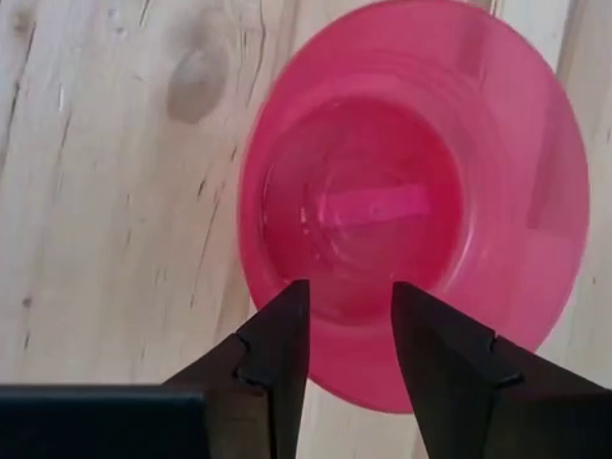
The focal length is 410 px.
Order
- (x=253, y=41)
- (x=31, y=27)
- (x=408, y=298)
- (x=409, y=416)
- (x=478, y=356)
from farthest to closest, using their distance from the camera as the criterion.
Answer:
1. (x=409, y=416)
2. (x=253, y=41)
3. (x=31, y=27)
4. (x=408, y=298)
5. (x=478, y=356)

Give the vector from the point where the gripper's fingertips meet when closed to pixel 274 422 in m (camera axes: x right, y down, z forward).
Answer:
(-0.017, 0.010, -0.046)

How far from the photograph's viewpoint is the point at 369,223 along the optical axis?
0.150m

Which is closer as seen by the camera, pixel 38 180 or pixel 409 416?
pixel 38 180

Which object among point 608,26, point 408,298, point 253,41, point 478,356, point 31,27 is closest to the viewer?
point 478,356

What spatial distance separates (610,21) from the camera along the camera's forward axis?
7.94 inches

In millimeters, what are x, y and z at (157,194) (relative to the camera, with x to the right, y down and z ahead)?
(-48, -11, 135)

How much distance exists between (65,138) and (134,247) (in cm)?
3.8

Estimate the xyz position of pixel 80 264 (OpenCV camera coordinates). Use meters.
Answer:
(-0.070, 0.011, 0.128)

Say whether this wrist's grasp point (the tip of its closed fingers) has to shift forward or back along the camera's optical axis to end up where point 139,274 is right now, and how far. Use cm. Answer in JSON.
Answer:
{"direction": "forward", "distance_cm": 2.5}

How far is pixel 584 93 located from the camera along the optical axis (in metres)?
0.199

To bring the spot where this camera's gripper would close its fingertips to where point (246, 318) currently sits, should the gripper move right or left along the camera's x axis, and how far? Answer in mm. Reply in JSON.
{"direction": "left", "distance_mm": 33}

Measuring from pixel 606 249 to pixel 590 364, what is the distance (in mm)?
61

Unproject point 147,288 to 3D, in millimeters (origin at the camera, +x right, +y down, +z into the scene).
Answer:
(-52, 19, 135)

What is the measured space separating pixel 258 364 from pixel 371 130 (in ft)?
0.341

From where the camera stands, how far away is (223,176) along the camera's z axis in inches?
5.58

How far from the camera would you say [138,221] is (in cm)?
13.3

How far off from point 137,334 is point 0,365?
3.8 cm

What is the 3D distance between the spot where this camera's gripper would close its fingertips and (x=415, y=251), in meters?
0.056

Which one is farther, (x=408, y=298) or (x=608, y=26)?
(x=608, y=26)

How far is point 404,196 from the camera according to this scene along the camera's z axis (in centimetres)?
15.1

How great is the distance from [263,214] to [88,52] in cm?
7.2

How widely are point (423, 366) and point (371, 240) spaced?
0.074 m

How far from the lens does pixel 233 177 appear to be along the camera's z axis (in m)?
0.143

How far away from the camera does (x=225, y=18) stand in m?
0.139

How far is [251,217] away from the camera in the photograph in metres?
0.142

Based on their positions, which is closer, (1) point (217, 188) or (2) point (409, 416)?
(1) point (217, 188)
